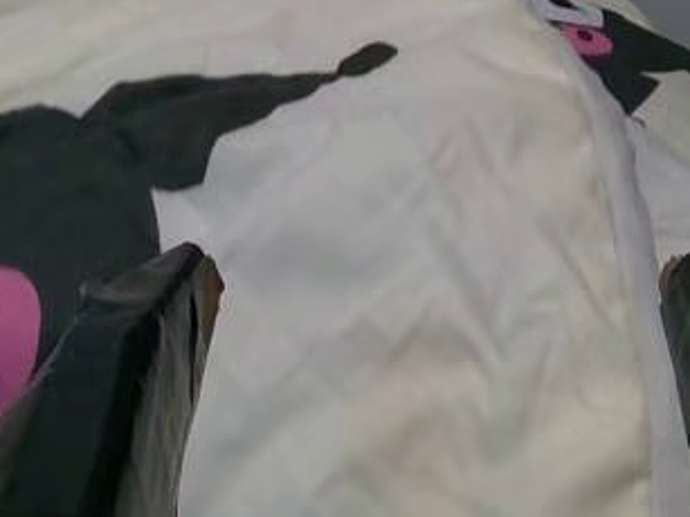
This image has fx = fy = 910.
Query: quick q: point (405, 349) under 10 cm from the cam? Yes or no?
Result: No
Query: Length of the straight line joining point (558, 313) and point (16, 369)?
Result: 13 cm
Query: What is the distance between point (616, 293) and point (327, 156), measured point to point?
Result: 8 cm
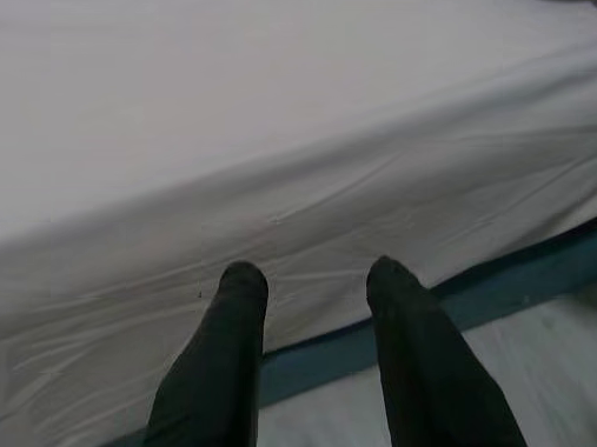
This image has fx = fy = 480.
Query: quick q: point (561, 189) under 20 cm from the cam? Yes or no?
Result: No
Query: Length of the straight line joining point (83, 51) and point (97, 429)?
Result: 27 cm
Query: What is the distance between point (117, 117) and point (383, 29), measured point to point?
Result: 17 cm
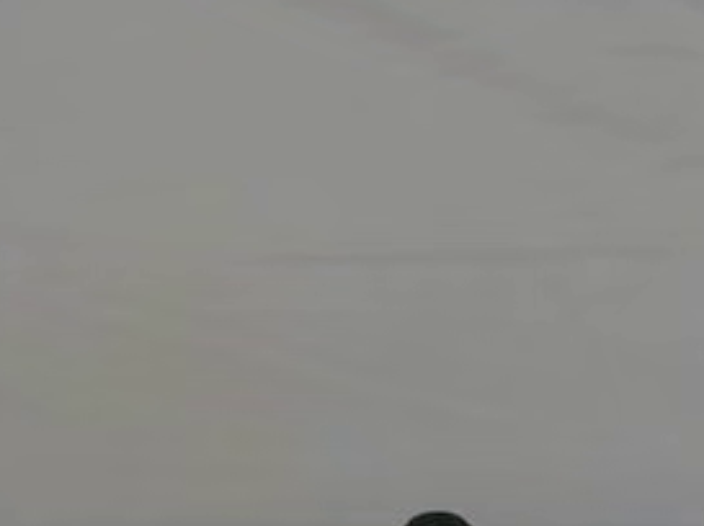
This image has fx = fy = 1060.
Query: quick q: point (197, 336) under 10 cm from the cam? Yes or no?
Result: No
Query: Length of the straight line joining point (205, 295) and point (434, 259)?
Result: 5 cm
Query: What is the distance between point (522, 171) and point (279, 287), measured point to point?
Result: 7 cm
